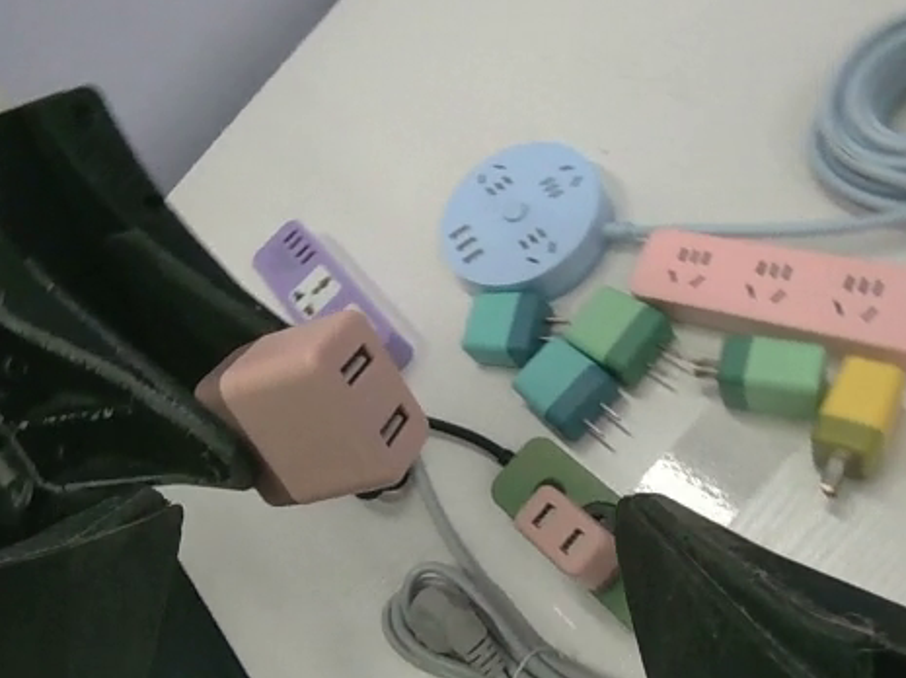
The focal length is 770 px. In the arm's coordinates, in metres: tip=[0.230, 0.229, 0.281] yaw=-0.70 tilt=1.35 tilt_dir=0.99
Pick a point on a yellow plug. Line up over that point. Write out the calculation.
Yellow plug: at (862, 406)
Spot straight below the gripper: (668, 656)
Offset right in the image ≈ 0.104 m
Offset up in the image ≈ 0.094 m
Image right, in the arm's axes = (cos(yaw), sin(yaw)) = (cos(-0.70), sin(-0.70)) = (0.765, -0.644)
Image up, in the arm's axes = (-sin(yaw), cos(yaw)) = (0.644, 0.765)
Move = offset right × image right + offset up × image up = 0.104 × (0.765, -0.644) + 0.094 × (0.644, 0.765) = (0.140, 0.005) m
New position = tip + move = (0.230, 0.229) + (0.140, 0.005) = (0.370, 0.234) m
Distance to move = √(0.140² + 0.005²) = 0.140 m
Lined up already (within 0.02 m)? 0.140 ≥ 0.02, so no
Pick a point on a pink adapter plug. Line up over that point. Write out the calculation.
Pink adapter plug: at (316, 394)
Spot straight below the gripper: (668, 656)
Offset right in the image ≈ -0.022 m
Offset up in the image ≈ 0.028 m
Image right, in the arm's axes = (cos(yaw), sin(yaw)) = (cos(-0.70), sin(-0.70)) = (0.765, -0.644)
Image up, in the arm's axes = (-sin(yaw), cos(yaw)) = (0.644, 0.765)
Move = offset right × image right + offset up × image up = -0.022 × (0.765, -0.644) + 0.028 × (0.644, 0.765) = (0.001, 0.036) m
New position = tip + move = (0.230, 0.229) + (0.001, 0.036) = (0.231, 0.265) m
Distance to move = √(0.001² + 0.036²) = 0.036 m
Lined up already (within 0.02 m)? 0.036 ≥ 0.02, so no
